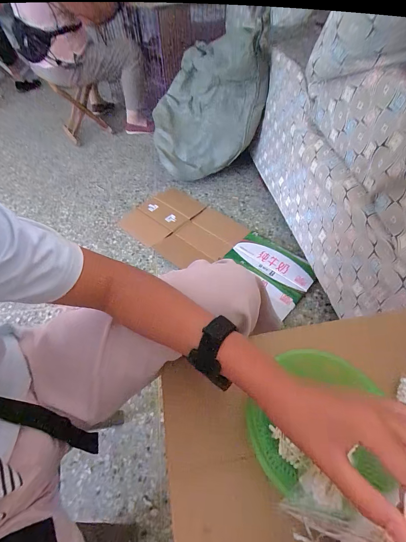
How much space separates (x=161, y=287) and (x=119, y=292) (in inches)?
2.01

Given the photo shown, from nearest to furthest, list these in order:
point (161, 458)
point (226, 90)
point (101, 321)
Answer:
1. point (101, 321)
2. point (161, 458)
3. point (226, 90)

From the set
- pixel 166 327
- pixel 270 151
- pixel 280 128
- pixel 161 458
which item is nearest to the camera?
pixel 166 327

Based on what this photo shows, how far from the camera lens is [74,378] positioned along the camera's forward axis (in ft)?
1.21

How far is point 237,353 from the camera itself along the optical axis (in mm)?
266

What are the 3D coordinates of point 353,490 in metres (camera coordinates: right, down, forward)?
(0.110, 0.160, 0.191)

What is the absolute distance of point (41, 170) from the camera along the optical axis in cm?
154.2

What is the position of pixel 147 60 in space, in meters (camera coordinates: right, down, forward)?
(-0.335, -1.266, 1.573)

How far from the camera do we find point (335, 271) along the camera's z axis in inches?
32.15

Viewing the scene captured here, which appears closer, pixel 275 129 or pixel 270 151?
pixel 275 129

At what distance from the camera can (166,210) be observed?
4.305ft

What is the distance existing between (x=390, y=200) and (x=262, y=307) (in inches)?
14.31

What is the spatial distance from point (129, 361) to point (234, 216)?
103.2 centimetres

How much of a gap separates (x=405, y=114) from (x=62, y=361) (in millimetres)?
730

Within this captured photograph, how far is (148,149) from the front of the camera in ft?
5.21

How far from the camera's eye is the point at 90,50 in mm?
1473

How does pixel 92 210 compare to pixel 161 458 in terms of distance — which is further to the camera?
pixel 92 210

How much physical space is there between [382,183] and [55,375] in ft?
2.35

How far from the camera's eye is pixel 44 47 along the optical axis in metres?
1.30

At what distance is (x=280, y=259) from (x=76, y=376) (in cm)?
87.5

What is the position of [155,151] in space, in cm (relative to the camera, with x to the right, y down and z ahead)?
(-28.2, -70.2, 153.5)

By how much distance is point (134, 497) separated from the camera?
63.1 cm

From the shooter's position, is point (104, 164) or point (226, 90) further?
point (104, 164)
